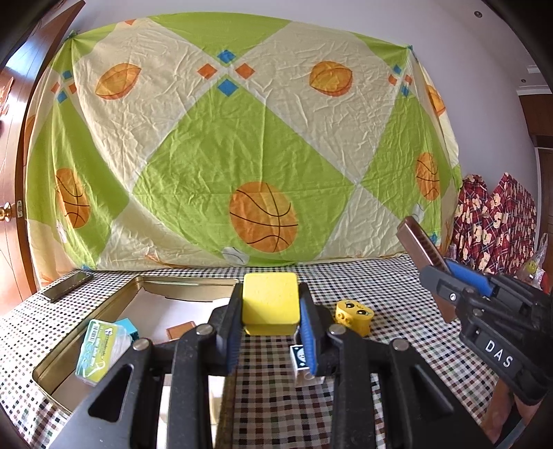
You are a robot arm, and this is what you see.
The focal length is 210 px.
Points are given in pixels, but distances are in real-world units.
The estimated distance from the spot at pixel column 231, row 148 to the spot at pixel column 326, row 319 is 0.414 meters.
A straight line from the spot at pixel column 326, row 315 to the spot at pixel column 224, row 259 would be 0.425 meters long.
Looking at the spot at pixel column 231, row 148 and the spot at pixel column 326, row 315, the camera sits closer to the spot at pixel column 326, row 315.
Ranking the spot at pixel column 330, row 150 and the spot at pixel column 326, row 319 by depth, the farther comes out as the spot at pixel column 330, row 150.
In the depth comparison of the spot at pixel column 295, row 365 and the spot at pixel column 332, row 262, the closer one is the spot at pixel column 295, row 365.
